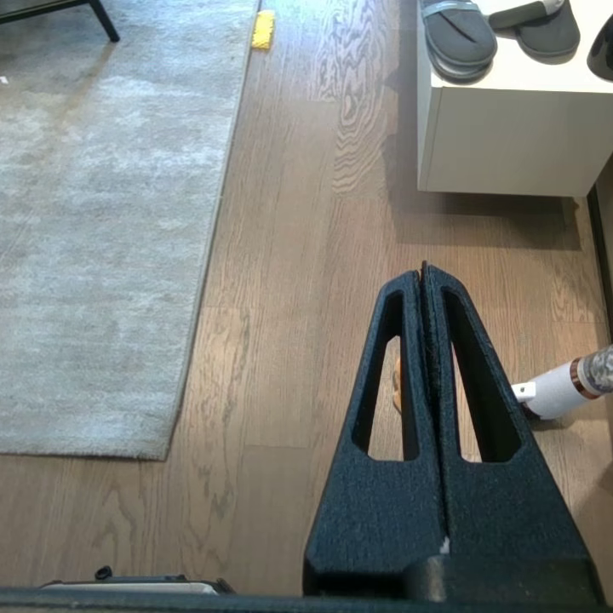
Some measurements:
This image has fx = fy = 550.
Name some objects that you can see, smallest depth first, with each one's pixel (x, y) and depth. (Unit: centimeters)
gray slipper: [461, 44], 95.0 cm
gray slipper: [556, 35], 98.7 cm

